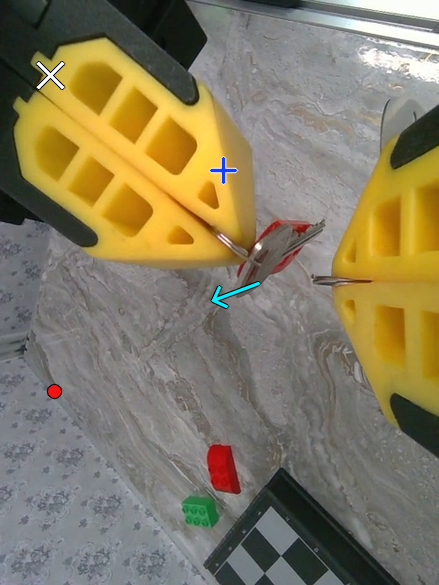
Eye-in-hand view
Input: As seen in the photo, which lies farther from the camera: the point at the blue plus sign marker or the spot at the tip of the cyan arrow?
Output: The spot at the tip of the cyan arrow.
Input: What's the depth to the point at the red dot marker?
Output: About 73.0 centimeters.
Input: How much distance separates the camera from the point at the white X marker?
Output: About 8.6 centimeters.
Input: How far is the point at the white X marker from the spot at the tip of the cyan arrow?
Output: About 39.5 centimeters.
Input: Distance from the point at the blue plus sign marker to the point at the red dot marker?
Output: About 76.5 centimeters.
